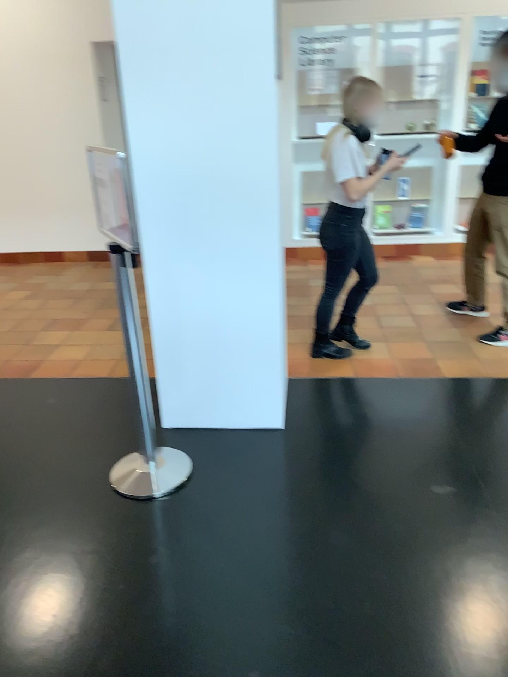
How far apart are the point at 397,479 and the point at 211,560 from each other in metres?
0.88

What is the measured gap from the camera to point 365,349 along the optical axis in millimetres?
3621

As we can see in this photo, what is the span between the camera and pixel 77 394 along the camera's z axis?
10.6 feet

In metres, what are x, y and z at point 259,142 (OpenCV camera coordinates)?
(0.03, -0.76, 2.27)

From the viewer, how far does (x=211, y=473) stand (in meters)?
2.47

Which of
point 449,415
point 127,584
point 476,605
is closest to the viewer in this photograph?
point 476,605

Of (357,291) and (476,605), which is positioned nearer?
(476,605)

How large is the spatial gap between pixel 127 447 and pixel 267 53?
183cm

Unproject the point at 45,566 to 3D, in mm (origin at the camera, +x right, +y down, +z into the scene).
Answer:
(-742, 838, 2004)

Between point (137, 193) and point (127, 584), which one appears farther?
point (137, 193)

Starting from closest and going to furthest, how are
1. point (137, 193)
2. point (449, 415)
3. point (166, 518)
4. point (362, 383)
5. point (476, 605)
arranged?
point (476, 605) → point (166, 518) → point (137, 193) → point (449, 415) → point (362, 383)

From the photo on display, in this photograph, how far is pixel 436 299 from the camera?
14.8 ft

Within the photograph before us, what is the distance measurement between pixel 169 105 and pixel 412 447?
72.2 inches

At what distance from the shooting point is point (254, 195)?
236 cm

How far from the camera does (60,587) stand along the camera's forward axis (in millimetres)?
1909

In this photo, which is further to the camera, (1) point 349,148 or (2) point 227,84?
(1) point 349,148

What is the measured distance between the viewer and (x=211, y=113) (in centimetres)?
225

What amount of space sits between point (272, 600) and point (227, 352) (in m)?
1.15

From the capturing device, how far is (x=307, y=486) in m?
2.36

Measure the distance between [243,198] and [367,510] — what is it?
1.37 meters

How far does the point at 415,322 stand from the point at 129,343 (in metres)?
2.44

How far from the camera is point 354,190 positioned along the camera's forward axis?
298cm

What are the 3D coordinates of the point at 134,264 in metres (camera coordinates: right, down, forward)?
(-0.45, -0.26, 2.15)
